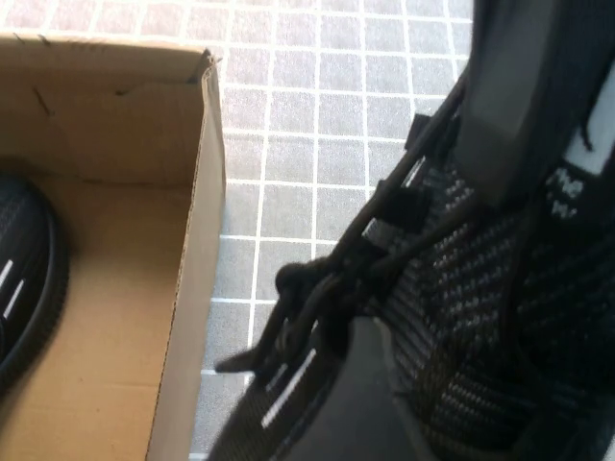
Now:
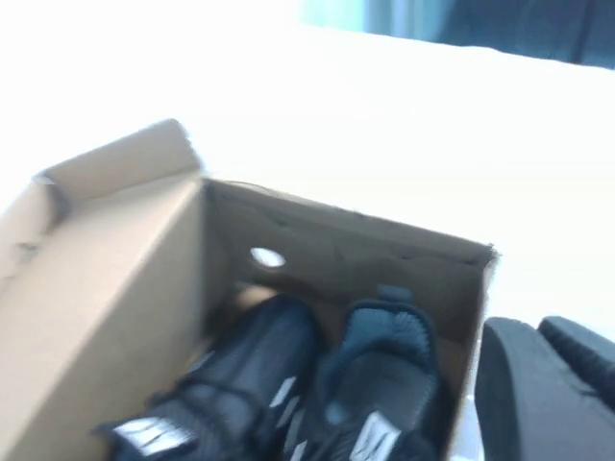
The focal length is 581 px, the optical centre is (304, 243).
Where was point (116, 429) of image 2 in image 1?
out of view
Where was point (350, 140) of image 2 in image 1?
out of view
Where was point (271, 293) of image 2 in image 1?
out of view
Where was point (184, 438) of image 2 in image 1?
out of view
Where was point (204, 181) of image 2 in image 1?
out of view
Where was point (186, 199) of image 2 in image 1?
out of view
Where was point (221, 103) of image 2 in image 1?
out of view
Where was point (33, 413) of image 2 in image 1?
out of view
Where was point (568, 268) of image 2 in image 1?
[311, 99]
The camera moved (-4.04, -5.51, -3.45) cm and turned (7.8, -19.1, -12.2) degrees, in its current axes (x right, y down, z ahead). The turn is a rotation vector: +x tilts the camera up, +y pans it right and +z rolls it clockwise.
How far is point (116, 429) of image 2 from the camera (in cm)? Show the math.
Same point in image 1: out of view, so can't triangulate
Estimated depth: about 32.4 cm
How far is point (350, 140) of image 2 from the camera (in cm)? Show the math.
Same point in image 1: out of view, so can't triangulate
Estimated depth: about 63.3 cm
